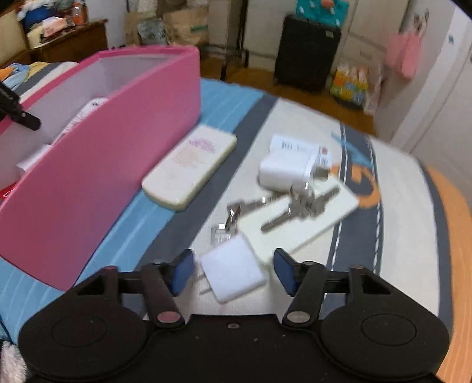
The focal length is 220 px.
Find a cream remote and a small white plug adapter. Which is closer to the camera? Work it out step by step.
Cream remote: pixel (188, 168), depth ≈ 22.5 cm
Small white plug adapter: pixel (232, 272), depth ≈ 16.3 cm
Compare the depths: 16.3 < 22.5
Closer to the camera: small white plug adapter
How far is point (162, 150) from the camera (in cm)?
23.1
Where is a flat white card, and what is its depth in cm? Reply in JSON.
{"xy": [310, 221], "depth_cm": 19.9}
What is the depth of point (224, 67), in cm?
114.9
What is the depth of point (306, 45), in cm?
103.5
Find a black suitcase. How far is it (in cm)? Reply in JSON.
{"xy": [306, 53], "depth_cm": 107.7}
